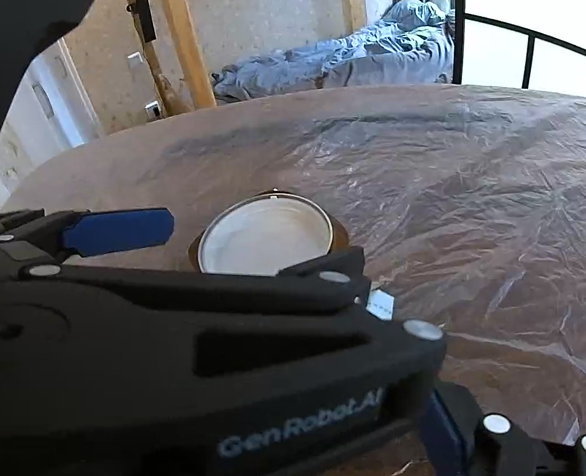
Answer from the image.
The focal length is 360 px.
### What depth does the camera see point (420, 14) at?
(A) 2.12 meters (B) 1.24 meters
A

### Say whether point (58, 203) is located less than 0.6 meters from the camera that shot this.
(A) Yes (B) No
A

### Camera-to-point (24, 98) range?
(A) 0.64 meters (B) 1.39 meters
A

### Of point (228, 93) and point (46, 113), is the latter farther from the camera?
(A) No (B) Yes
A

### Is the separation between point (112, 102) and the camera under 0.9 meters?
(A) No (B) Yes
A

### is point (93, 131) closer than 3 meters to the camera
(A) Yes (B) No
A

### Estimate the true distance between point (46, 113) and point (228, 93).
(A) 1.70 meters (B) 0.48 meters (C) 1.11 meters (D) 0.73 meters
C

